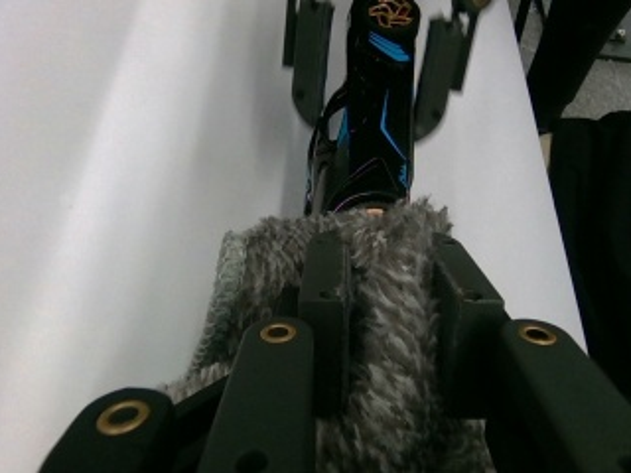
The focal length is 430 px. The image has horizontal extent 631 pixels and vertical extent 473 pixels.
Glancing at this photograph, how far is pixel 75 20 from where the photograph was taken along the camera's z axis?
0.762 ft

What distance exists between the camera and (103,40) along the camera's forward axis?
0.228m

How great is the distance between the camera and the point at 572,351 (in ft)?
0.207

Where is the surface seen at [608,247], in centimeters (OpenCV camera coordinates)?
(18.7, 0.7, 26.0)

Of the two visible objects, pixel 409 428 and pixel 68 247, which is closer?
pixel 409 428

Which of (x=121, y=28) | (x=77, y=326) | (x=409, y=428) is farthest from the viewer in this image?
(x=121, y=28)

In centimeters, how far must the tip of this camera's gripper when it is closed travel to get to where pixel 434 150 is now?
11.8

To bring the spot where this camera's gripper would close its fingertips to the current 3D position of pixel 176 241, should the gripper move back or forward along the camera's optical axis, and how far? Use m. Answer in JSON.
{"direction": "forward", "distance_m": 0.074}

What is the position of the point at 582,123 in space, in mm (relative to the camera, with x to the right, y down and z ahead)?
(231, -98, 353)

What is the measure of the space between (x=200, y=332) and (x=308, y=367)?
12.0 cm

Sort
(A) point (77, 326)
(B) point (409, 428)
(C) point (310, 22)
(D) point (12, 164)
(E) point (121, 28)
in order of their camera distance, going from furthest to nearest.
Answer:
(E) point (121, 28), (D) point (12, 164), (A) point (77, 326), (C) point (310, 22), (B) point (409, 428)

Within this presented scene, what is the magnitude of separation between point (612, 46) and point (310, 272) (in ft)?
4.698

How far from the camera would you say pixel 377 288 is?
0.275 feet

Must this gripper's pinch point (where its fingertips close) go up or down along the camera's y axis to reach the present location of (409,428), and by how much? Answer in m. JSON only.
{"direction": "down", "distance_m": 0.025}

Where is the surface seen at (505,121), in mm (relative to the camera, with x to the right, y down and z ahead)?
(101, -61, 219)

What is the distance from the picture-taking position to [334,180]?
0.118 metres

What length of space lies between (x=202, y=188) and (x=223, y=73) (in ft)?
0.222

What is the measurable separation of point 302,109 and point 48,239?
0.121 metres

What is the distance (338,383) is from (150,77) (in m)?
0.199

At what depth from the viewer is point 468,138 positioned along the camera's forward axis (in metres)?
0.214

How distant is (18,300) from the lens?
174 millimetres

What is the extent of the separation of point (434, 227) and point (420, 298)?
0.019 meters

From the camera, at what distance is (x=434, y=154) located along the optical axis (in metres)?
0.209

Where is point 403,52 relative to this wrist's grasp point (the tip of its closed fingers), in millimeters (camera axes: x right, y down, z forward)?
(13, -69, 29)

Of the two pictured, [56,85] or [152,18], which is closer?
[56,85]

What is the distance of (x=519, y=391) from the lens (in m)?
0.059

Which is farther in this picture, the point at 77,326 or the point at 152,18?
the point at 152,18
